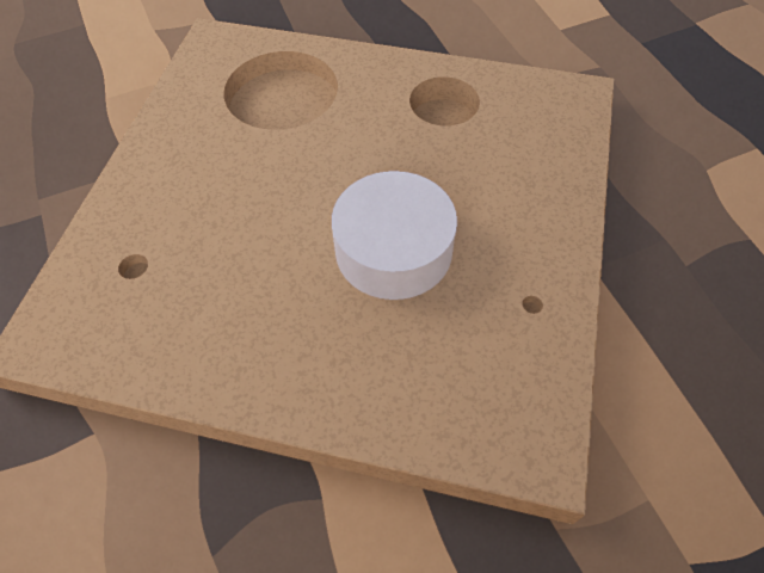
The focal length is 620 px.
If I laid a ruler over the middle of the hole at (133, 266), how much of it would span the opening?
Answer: 11 millimeters
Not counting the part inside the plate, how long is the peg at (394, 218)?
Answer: 19 millimeters
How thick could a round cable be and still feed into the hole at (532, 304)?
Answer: 7 millimeters
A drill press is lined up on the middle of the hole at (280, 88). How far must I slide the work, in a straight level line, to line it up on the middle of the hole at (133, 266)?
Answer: 108 millimeters
